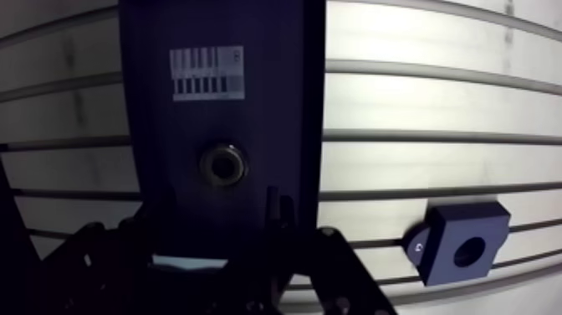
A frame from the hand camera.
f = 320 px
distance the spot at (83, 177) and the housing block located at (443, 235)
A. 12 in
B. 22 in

A

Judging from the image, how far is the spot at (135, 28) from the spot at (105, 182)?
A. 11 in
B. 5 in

B

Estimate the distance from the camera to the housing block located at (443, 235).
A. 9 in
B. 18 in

A

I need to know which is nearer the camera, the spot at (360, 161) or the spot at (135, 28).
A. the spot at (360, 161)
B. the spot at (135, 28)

B

